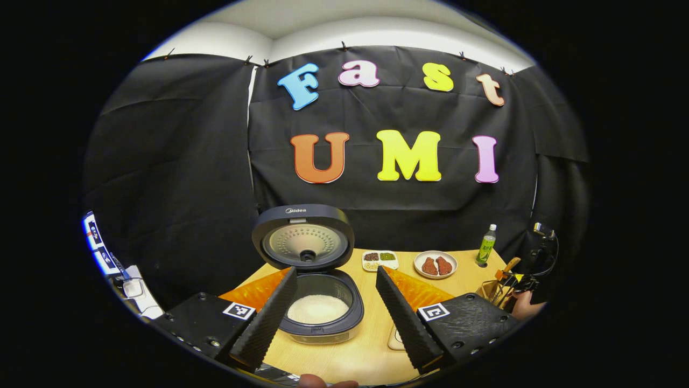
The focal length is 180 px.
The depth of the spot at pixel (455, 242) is 82 cm.
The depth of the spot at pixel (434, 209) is 81 cm.
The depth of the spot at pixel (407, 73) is 67 cm.
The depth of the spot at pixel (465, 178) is 72 cm.
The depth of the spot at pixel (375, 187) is 88 cm.
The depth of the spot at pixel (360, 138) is 84 cm.
